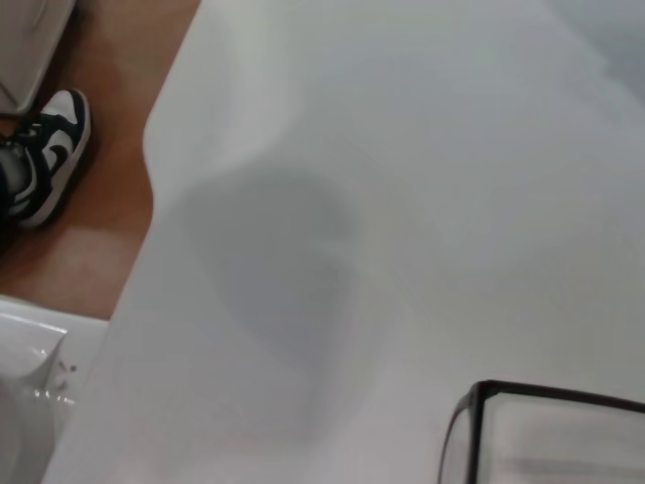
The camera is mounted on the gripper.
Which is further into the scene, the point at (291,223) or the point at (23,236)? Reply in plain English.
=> Probably the point at (23,236).
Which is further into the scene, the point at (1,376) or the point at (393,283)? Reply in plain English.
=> Probably the point at (1,376).
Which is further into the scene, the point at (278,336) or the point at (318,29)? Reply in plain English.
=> Probably the point at (318,29).
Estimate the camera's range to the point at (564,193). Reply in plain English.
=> Maybe 13.1 inches.
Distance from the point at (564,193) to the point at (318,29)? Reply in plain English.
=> About 6.7 inches apart.
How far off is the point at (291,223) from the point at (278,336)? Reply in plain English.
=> 2.4 inches
